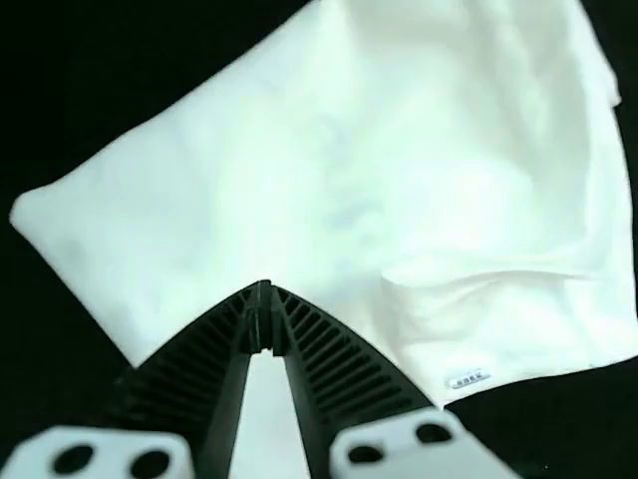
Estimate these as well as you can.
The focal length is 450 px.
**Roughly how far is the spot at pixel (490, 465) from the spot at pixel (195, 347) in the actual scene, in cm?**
~6.1 cm

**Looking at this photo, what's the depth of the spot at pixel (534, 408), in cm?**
Around 19.7 cm.

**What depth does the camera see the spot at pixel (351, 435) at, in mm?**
Maybe 78 mm.

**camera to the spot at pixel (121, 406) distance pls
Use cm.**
Depth: 8.5 cm.

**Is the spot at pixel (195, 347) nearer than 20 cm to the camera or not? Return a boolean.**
true

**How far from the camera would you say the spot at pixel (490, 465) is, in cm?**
About 7.3 cm.

